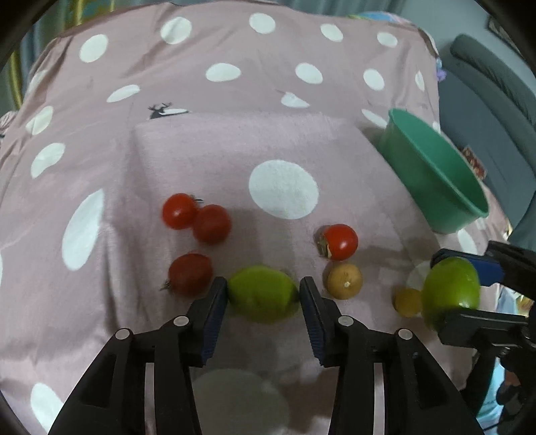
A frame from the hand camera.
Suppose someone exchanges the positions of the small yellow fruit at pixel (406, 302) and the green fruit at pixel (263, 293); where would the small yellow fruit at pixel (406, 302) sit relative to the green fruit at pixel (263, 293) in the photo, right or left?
left
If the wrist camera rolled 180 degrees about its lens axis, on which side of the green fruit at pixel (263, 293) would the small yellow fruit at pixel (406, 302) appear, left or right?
left
